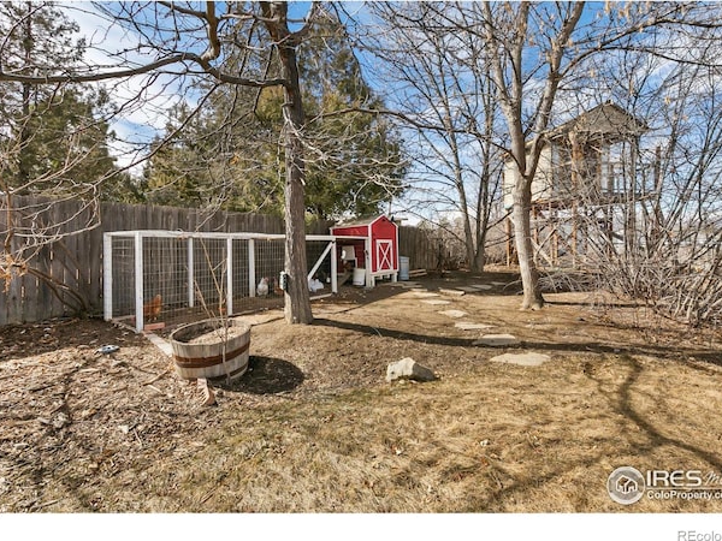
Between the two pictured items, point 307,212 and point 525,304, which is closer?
point 525,304

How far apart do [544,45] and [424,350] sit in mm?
4283

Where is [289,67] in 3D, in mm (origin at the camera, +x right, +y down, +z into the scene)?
(-859, -2445, 4215)

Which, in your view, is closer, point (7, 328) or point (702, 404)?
point (702, 404)

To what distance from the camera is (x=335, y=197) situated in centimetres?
1030

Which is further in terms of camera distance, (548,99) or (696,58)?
(548,99)

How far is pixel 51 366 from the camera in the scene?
10.9 feet

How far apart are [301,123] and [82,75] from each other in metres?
2.20

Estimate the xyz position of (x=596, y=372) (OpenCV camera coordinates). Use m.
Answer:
(2.18, 0.94, 3.16)

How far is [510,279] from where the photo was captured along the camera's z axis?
34.3 ft

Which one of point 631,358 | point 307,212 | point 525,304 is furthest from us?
point 307,212

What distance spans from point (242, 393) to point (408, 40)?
4.49 metres

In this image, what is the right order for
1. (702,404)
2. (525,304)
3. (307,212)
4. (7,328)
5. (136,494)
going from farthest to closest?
(307,212) > (525,304) > (7,328) > (702,404) > (136,494)

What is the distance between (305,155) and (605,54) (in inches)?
177

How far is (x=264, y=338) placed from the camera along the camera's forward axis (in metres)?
4.05

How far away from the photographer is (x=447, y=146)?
11238 mm

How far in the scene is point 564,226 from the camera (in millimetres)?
5251

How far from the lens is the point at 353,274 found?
9.56m

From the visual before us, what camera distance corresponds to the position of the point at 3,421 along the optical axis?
2.35 metres

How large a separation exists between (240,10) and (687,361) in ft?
19.8

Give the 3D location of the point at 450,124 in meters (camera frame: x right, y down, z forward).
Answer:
(1.23, -1.99, 4.70)

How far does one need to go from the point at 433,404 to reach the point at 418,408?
0.44ft

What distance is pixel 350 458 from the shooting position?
6.37 ft
